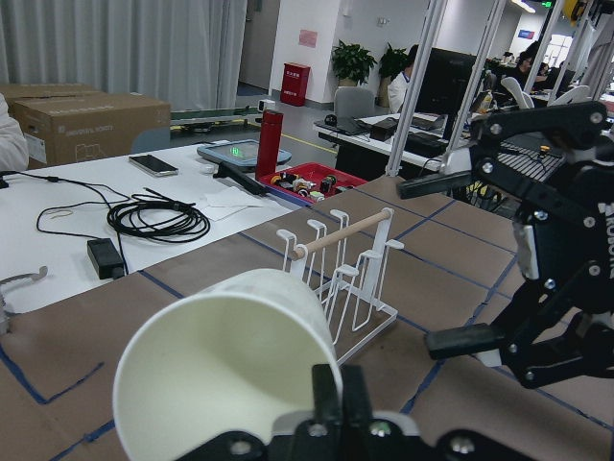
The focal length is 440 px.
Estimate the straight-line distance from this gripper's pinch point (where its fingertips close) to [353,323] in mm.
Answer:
557

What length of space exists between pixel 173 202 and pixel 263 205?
0.251 m

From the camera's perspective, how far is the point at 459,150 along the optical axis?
0.225 m

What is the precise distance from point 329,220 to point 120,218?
1.613 feet

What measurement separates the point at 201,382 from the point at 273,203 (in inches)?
43.51

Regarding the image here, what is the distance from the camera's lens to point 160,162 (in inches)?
55.21

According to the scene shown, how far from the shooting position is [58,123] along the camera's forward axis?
2564mm

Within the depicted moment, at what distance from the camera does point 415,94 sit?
1.330 meters

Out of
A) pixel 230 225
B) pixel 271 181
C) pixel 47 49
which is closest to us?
pixel 230 225

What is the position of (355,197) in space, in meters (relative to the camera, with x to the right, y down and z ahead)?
(0.128, -0.098, 1.241)

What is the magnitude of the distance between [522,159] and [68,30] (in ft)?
12.500

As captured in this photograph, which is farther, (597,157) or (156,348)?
(597,157)

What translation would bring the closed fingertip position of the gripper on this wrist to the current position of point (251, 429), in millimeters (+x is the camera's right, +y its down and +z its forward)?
(-38, 30, 37)

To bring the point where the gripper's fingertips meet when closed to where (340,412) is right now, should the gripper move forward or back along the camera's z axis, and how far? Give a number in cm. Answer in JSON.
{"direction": "back", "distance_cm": 3.4}

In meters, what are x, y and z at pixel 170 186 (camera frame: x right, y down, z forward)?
(-0.398, -0.130, 1.275)

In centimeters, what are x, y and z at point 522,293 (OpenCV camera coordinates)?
(11.9, 3.4, 24.8)

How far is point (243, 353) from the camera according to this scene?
0.220 m

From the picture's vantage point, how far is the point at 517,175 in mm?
221

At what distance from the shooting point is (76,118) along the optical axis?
265.1cm

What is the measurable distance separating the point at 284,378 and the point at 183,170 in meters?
1.274

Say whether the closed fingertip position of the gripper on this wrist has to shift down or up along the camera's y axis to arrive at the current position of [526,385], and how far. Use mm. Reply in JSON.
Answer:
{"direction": "down", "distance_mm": 26}

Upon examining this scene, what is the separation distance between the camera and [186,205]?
1145 mm

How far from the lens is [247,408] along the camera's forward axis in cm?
20.5

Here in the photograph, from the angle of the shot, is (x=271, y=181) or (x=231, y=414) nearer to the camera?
(x=231, y=414)

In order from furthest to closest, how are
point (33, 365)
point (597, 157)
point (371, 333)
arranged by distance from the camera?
point (371, 333)
point (33, 365)
point (597, 157)

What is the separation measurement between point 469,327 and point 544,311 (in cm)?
4.4
